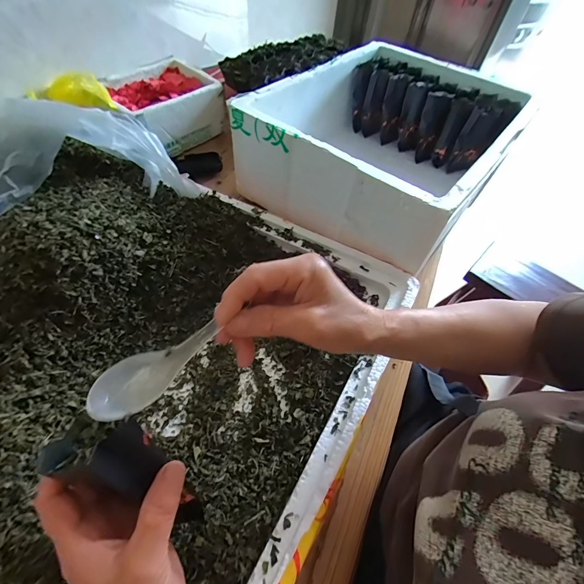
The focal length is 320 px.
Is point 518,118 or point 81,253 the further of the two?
point 518,118

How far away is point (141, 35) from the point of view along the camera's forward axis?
69.2 cm

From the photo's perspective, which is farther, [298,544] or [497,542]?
[298,544]

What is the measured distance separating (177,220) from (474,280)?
0.71 m

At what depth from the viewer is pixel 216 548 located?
264 mm

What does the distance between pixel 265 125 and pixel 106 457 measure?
1.438ft

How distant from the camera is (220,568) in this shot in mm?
258

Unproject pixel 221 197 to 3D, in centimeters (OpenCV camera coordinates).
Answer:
(-11.8, -15.9, 53.1)

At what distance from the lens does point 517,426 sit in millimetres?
216

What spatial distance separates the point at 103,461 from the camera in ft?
0.61

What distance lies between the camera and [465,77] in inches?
25.67

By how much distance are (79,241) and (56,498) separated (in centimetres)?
23.0

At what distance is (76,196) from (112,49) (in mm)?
482

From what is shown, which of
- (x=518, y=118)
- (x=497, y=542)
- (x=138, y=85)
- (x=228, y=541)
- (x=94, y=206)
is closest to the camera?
(x=497, y=542)

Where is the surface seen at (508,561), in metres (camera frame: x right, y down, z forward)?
(0.122, 0.151, 0.178)

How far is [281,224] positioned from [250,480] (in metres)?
0.35

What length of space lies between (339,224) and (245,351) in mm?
308

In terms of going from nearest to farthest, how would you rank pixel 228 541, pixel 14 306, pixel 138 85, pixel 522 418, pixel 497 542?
pixel 497 542, pixel 522 418, pixel 228 541, pixel 14 306, pixel 138 85

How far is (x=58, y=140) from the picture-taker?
42.4 cm

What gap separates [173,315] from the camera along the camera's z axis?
1.366 feet

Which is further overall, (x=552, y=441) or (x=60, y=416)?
(x=60, y=416)

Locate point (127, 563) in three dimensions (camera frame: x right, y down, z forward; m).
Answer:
(-0.099, 0.164, 0.191)

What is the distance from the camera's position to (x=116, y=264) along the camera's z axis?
35.7 centimetres
